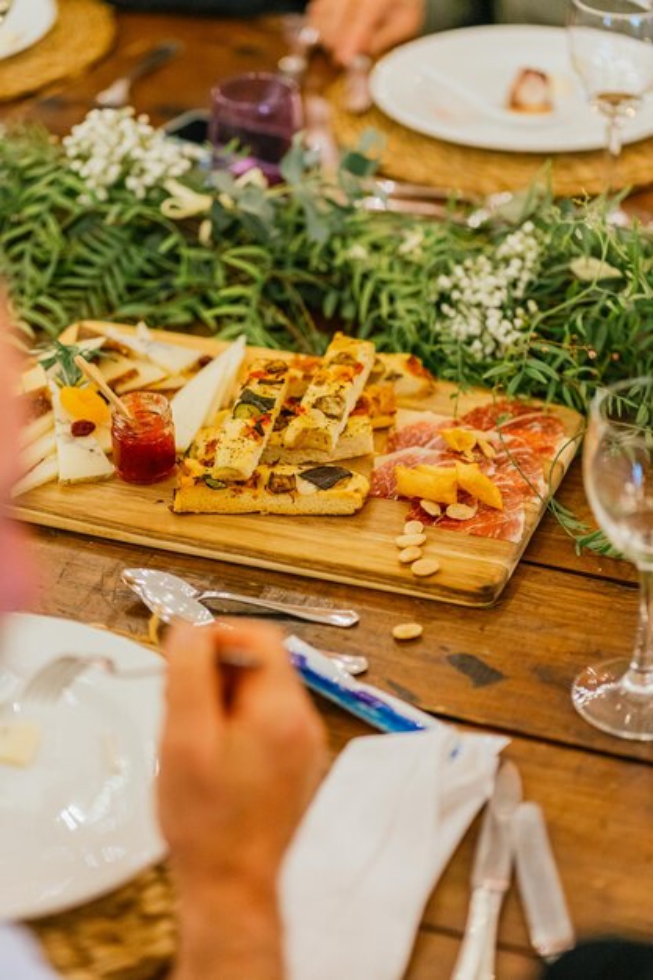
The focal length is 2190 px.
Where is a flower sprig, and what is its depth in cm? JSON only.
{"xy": [124, 154], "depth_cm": 193.5}
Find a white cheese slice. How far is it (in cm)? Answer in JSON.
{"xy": [205, 393], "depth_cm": 169.1}
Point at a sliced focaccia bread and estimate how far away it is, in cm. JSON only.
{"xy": [271, 490], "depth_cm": 157.9}
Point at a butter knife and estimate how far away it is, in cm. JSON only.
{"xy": [541, 885], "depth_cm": 127.8}
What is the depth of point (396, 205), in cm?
195.3
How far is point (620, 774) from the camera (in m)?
1.36
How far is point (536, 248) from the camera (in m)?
1.75
